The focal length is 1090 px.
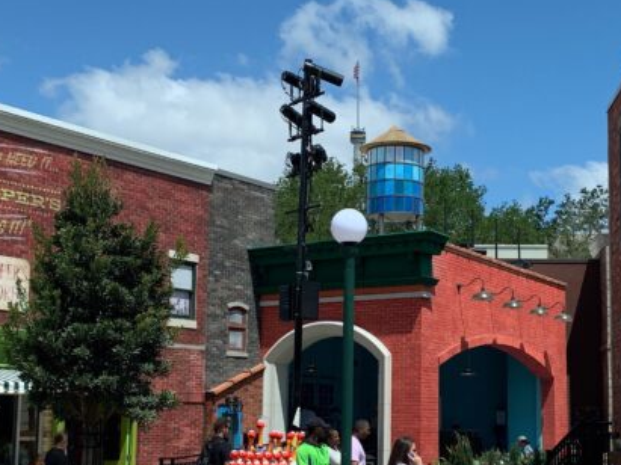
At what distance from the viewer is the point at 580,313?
101 feet

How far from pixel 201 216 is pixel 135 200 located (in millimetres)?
2043

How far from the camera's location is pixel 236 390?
24580 millimetres

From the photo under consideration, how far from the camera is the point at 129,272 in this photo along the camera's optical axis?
42.7 ft

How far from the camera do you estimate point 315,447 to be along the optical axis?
14735 mm

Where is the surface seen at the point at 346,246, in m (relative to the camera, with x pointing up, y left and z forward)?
(-0.16, -0.40, 11.75)

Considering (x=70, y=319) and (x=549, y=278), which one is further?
(x=549, y=278)

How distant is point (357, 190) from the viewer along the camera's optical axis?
6004 cm

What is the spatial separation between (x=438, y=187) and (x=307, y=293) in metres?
49.8

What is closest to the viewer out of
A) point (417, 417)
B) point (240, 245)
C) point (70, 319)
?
point (70, 319)

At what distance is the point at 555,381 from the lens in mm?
28168

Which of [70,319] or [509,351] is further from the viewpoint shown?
[509,351]

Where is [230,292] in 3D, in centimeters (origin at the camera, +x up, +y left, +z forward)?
(-140, 183, 2538)

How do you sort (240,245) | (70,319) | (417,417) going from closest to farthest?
1. (70,319)
2. (417,417)
3. (240,245)

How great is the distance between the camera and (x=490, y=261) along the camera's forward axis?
2521 centimetres

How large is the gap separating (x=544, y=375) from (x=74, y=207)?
17.7 m

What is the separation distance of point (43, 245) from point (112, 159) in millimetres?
10237

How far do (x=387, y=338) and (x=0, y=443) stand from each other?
7882 mm

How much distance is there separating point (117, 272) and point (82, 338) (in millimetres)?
865

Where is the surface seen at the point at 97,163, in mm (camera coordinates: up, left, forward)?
(822, 2567, 13473)

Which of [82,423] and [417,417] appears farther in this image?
[417,417]

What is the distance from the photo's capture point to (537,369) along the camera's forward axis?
27511mm

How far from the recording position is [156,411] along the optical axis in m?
13.3
